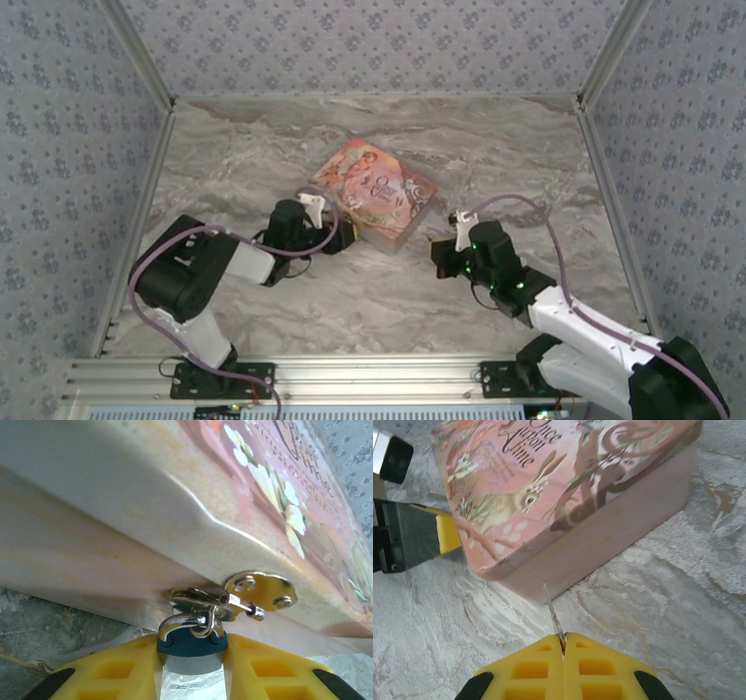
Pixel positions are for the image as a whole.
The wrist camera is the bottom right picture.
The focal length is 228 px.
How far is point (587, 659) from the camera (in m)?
0.07
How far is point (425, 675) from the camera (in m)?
0.24
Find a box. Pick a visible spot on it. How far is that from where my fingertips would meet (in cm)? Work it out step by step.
Where the fingertips would meet: at (563, 646), depth ≈ 9.3 cm
Box: at (548, 484), depth ≈ 15.6 cm
Forward = object depth - fingertip depth = 15.6 - 9.3 = 6.3 cm
Right of the fingertips ≈ -0.9 cm
Down from the fingertips ≈ -8.7 cm
Straight-line distance = √(forward² + right² + down²) = √(6.3² + (-0.9)² + (-8.7)²) = 10.8 cm
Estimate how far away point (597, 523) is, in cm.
15.7
